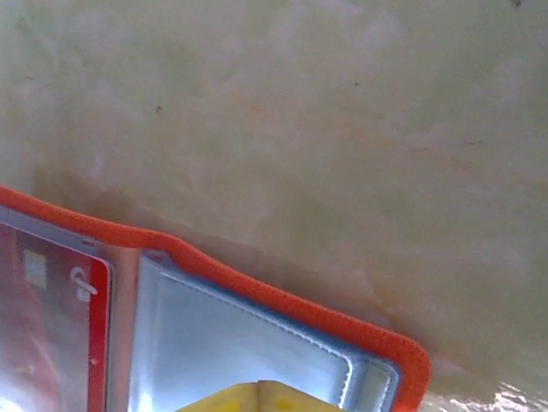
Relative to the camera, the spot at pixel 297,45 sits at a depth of 9 centimeters.
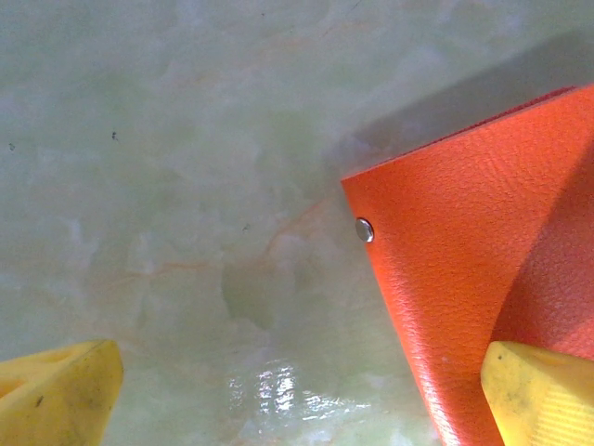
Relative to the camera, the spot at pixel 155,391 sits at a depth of 11 centimeters.
